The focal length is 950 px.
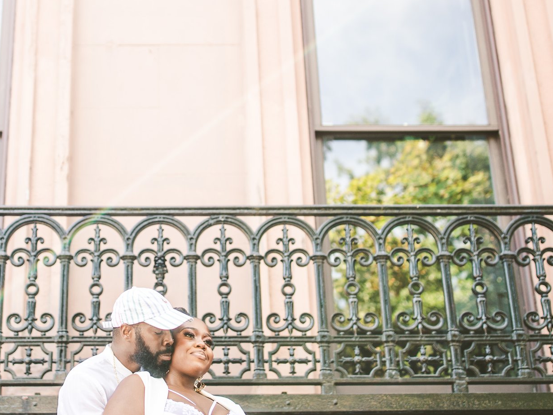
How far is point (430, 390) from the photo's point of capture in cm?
645

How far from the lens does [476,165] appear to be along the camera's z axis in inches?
278

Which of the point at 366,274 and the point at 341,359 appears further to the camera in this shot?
the point at 366,274

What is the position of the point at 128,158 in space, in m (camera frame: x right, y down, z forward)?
(-1.03, -0.34, 6.56)

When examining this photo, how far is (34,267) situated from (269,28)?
260cm

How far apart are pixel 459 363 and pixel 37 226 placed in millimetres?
2697

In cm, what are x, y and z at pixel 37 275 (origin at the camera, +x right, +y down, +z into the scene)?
(-148, 42, 583)

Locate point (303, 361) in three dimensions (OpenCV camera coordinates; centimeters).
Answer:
(14, 84, 531)

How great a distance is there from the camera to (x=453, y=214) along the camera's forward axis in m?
5.83

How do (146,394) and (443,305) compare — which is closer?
(146,394)

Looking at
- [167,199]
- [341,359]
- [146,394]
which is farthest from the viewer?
[167,199]

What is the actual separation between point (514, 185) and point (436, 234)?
1.47 meters

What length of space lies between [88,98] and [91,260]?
63.1 inches

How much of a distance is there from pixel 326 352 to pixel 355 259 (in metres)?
0.70

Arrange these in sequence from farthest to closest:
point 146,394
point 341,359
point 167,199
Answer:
point 167,199 > point 341,359 > point 146,394

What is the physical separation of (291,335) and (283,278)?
1.28 feet

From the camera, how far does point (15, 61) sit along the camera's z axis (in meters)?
6.66

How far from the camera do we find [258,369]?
17.3ft

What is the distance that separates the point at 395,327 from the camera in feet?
20.5

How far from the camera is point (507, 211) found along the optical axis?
578 centimetres

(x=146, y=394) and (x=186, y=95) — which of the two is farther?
(x=186, y=95)

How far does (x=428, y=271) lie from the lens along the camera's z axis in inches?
265

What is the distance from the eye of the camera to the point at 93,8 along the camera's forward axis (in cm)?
694
